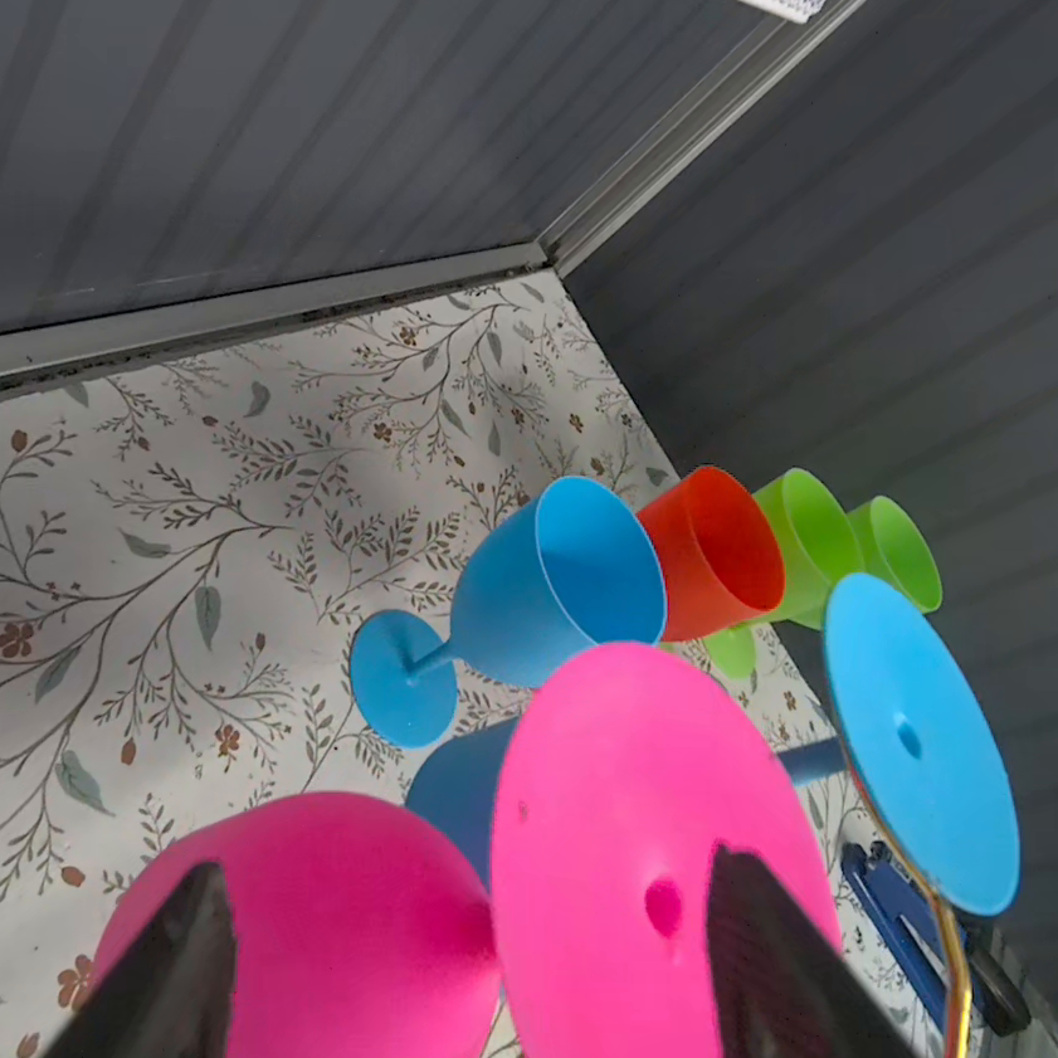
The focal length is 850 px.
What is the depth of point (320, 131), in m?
0.470
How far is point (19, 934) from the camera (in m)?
0.328
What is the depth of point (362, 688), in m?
0.472
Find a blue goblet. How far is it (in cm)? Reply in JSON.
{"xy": [531, 630], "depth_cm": 37.6}
